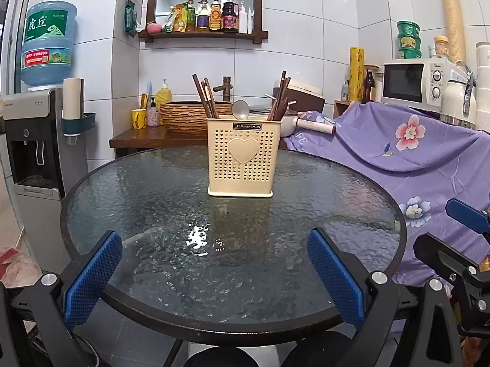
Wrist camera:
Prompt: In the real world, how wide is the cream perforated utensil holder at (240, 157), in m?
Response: Close to 0.131 meters.

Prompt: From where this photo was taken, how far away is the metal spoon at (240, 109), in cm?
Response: It's 44.7 centimeters away.

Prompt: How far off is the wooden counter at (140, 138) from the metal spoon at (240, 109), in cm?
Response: It comes to 67.2 centimeters.

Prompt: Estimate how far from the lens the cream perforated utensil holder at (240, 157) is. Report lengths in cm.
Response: The camera is 44.1 centimeters from the cream perforated utensil holder at (240, 157).

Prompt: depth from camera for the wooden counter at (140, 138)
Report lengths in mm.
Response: That's 998 millimeters.

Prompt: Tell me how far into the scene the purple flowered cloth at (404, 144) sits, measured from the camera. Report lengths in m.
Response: Somewhere near 0.710 meters.

